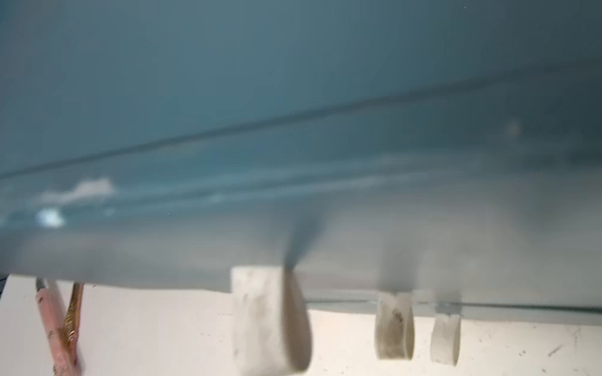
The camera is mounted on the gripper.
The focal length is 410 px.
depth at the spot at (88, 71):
0.081 metres
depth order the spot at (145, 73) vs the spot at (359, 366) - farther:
the spot at (359, 366)
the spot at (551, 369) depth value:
0.198 metres
